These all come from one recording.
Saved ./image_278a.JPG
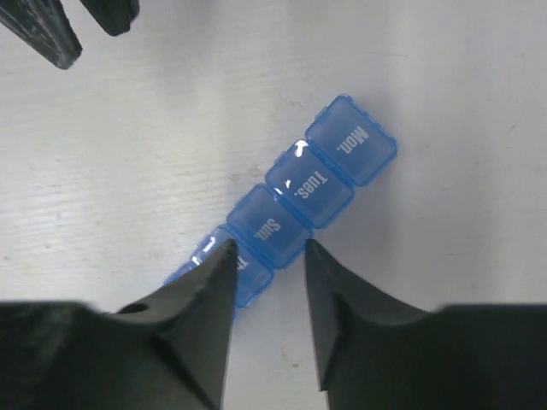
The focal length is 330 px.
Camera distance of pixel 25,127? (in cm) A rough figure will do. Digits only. 19
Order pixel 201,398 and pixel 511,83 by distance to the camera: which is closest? pixel 201,398
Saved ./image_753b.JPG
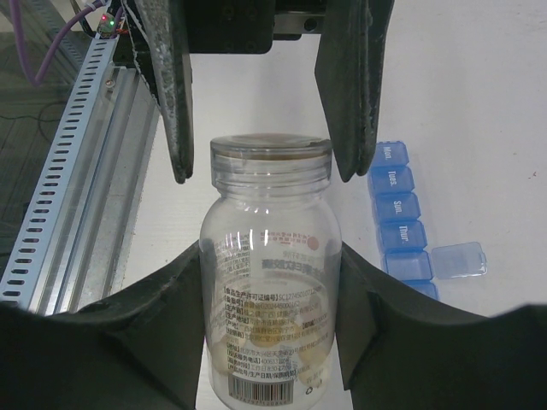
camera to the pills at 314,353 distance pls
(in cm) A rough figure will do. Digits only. 11
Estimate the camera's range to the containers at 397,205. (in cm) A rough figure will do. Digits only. 31
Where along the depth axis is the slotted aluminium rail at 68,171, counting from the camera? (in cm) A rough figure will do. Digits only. 38
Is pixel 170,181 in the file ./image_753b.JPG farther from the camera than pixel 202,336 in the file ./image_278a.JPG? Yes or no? Yes.
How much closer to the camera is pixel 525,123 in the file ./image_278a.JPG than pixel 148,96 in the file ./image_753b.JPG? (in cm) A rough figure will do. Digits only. 25
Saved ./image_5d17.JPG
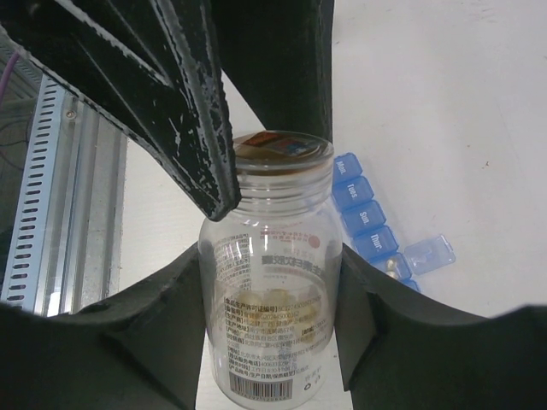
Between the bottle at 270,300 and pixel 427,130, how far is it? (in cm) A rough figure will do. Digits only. 35
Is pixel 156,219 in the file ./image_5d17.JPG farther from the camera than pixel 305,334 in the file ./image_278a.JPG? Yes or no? Yes.
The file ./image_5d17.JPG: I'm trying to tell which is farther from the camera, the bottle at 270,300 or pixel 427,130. pixel 427,130
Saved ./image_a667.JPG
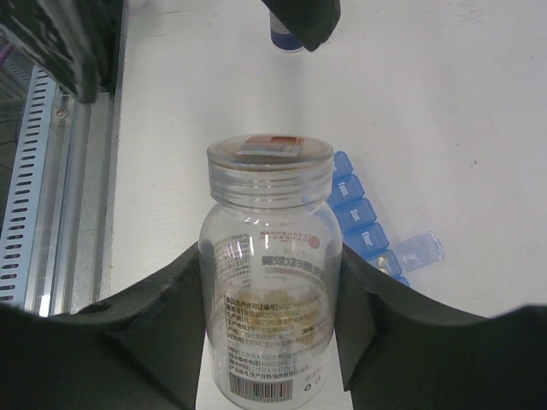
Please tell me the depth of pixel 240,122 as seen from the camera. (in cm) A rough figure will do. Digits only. 40
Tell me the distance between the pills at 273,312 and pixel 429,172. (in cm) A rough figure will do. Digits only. 33
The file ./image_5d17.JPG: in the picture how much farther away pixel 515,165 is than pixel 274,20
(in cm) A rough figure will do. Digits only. 26
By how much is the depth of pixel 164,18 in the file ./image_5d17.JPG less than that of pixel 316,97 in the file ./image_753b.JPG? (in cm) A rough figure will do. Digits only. 33
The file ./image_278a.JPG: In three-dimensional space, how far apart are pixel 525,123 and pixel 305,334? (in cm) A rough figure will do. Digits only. 16
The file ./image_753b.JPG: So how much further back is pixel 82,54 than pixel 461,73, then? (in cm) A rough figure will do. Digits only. 7
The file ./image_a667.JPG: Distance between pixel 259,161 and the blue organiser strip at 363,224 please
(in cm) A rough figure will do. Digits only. 26
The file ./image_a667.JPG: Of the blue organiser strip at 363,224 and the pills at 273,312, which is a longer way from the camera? blue organiser strip
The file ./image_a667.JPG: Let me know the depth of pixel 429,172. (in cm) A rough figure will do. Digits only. 37
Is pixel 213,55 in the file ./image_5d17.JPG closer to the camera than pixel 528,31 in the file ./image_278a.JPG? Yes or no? Yes.
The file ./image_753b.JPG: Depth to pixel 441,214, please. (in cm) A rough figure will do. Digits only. 33
